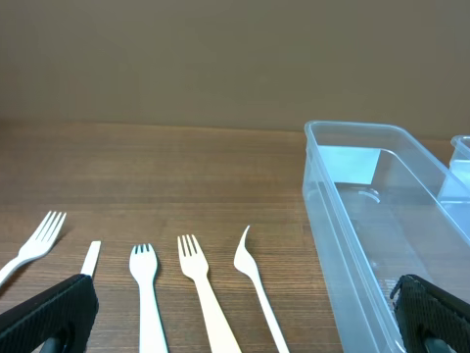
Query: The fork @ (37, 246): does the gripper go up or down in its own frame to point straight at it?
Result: Down
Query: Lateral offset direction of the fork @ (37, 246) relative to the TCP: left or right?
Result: Left
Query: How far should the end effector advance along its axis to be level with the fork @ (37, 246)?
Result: About 19.4 cm
